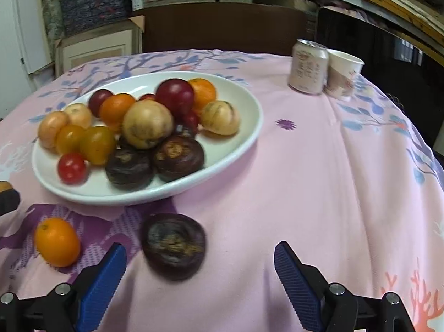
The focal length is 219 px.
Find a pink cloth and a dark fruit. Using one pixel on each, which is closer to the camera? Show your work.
Pink cloth: pixel (324, 175), depth ~ 19.4 cm
Dark fruit: pixel (174, 245), depth ~ 12.9 cm
Compare the depths: 12.9 < 19.4
Closer to the camera: dark fruit
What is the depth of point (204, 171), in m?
0.14
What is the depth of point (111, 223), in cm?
16.5
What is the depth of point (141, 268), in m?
0.14
